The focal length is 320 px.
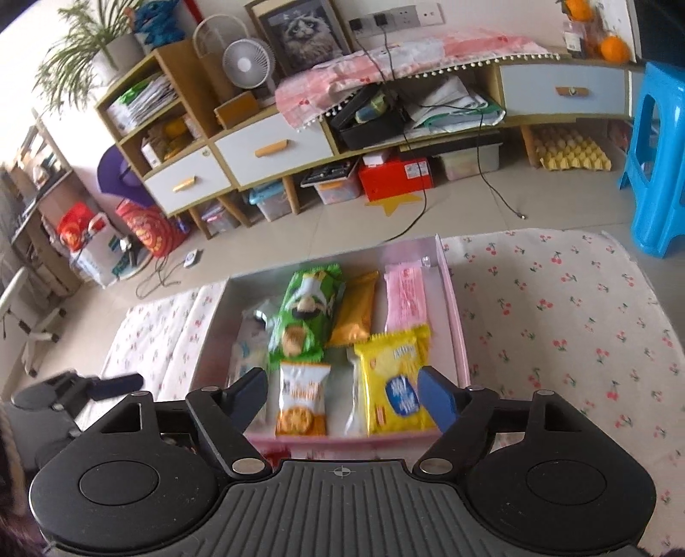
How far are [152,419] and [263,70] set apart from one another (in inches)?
43.29

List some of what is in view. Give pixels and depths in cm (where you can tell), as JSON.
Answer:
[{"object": "blue plastic stool", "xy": [659, 163]}, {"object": "cherry-print cloth", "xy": [557, 326], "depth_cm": 24.6}, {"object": "pink box", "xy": [440, 314], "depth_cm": 30.1}]

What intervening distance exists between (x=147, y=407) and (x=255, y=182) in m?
1.095

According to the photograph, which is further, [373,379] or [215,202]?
[215,202]

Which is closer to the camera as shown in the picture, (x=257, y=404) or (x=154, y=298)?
(x=257, y=404)

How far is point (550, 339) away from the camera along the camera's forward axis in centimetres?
24.2

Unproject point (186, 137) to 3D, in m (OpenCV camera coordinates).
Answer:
(-0.629, -0.628, 1.050)

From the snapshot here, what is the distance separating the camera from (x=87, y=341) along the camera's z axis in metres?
1.267

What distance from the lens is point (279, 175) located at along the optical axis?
101.9cm

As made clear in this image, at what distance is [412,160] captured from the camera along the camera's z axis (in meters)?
0.924

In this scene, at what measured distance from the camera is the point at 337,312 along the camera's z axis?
31.7cm

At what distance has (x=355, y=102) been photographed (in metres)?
0.785

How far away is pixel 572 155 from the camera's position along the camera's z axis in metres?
0.820

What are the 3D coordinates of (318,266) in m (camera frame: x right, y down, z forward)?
(-0.028, -0.032, 0.349)

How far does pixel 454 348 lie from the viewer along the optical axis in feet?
0.874

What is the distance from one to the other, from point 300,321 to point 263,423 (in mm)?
101

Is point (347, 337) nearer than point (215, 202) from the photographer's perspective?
Yes

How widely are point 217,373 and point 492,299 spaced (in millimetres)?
295
